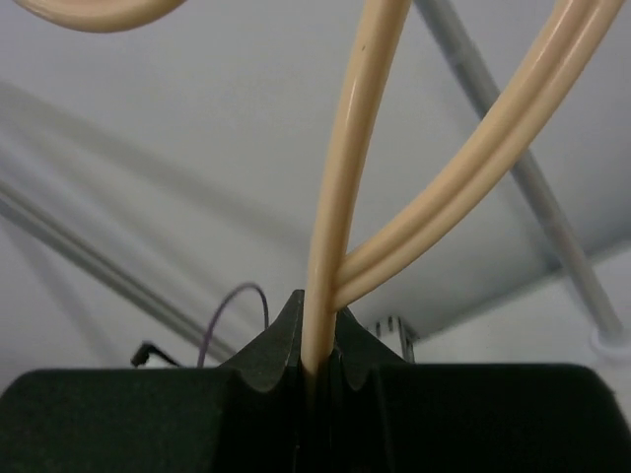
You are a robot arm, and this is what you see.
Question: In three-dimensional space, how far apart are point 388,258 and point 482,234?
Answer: around 64.8 centimeters

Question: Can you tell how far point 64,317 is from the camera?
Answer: around 91.9 centimeters

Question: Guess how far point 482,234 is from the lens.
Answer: around 67.7 centimeters

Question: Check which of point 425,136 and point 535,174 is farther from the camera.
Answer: point 425,136

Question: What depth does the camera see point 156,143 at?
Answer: around 60.5 centimeters

